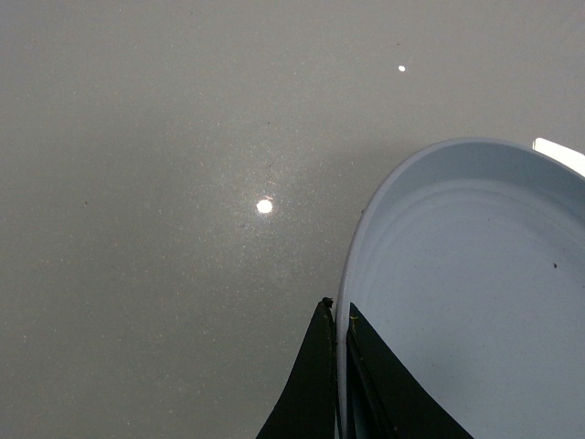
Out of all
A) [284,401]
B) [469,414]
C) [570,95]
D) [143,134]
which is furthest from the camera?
[570,95]

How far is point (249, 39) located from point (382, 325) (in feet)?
0.591

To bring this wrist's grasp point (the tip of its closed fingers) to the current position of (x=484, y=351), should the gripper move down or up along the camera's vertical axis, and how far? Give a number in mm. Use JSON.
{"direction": "down", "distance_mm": 24}

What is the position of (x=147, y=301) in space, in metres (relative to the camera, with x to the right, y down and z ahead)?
(-0.059, 0.031, 0.147)

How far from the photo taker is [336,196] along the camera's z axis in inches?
7.07

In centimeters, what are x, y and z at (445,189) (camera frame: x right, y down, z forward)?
(6.3, -1.5, 15.1)

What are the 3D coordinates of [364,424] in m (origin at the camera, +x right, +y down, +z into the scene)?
(0.015, 0.042, 0.076)

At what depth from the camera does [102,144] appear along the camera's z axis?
0.174m

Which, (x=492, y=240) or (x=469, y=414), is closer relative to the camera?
(x=469, y=414)

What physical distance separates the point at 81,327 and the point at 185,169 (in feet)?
0.264

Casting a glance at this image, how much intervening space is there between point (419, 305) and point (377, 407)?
70mm

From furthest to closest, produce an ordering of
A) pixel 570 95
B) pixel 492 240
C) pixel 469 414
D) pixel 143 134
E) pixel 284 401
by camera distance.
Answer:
1. pixel 570 95
2. pixel 143 134
3. pixel 492 240
4. pixel 469 414
5. pixel 284 401

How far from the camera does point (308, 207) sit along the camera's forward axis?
0.175m

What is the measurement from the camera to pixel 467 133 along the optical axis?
21.1cm

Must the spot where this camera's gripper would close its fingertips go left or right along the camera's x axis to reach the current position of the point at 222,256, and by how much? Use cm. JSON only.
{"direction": "left", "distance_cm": 4.0}

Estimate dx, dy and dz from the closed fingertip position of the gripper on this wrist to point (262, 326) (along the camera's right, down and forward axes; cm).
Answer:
(-2.1, 2.0, 4.7)

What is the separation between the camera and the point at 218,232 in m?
0.163

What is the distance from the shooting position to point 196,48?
207 mm

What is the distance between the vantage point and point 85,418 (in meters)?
0.129

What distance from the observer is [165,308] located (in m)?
0.147

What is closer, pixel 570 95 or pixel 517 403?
pixel 517 403

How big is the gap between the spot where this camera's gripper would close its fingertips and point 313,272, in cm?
5.9

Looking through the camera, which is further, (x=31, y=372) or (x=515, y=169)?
(x=515, y=169)

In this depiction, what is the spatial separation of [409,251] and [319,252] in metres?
0.042

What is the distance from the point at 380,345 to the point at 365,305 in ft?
0.143

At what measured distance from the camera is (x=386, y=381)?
0.230 ft

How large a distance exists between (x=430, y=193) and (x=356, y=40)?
0.133 metres
